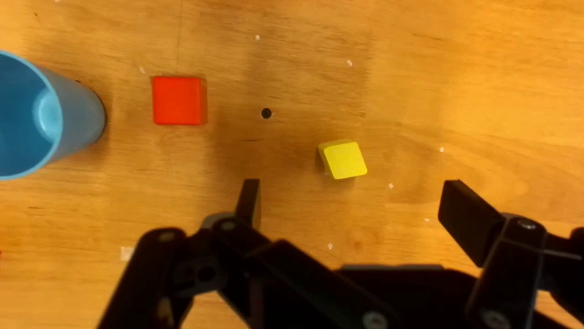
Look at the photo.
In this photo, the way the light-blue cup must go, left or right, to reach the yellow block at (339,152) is right.
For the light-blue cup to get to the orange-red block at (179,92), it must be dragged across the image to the right.
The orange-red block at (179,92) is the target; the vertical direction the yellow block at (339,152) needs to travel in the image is up.
